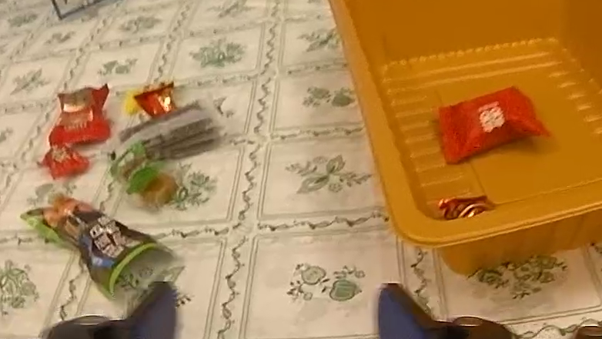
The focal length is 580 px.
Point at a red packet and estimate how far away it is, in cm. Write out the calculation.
Pixel: (484, 122)
Endpoints: (481, 95), (497, 146)
Apparent size = sqrt((497 - 481)**2 + (146 - 95)**2) = 53 px
Real size ~ 3.4 cm
Distance = focal length * real size / apparent size = 580 * 3.4 / 53 = 37.2 cm
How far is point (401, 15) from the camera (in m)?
0.43
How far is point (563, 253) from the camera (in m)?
0.28
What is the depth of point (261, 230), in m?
0.34
